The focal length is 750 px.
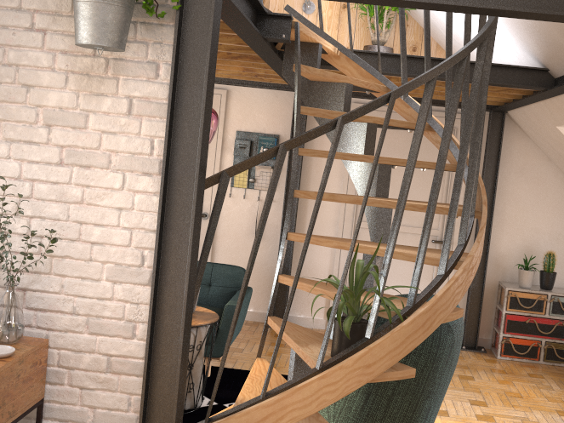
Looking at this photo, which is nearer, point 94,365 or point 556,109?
point 94,365

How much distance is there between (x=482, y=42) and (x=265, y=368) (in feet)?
6.36

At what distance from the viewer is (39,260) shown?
2961mm

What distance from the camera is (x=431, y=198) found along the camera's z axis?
3.33m

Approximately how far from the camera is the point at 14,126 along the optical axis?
9.62 feet

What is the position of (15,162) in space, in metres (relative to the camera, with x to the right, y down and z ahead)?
(-1.02, -0.19, 2.94)

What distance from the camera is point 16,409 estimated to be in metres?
2.73

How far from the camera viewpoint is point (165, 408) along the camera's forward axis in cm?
291

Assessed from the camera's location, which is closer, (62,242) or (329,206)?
(62,242)

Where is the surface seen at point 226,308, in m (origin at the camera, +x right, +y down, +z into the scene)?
(-0.41, 0.72, 5.66)

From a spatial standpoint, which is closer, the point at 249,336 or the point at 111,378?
the point at 111,378

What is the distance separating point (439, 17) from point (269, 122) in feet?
6.72

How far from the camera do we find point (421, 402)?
430 cm

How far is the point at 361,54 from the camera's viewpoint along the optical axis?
514 cm

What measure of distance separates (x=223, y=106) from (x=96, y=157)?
475 centimetres

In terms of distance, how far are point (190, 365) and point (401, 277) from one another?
3.21 metres

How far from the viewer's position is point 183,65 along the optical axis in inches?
110

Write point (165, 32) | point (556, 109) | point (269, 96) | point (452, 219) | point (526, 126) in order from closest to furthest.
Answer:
point (165, 32) → point (452, 219) → point (556, 109) → point (526, 126) → point (269, 96)

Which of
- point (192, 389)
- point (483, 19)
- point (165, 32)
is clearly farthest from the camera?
point (192, 389)

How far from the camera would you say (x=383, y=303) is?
10.7ft

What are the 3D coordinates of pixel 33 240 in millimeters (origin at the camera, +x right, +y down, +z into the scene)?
(-957, 111, 2958)

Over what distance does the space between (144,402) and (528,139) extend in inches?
217

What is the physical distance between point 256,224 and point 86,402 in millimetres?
4712
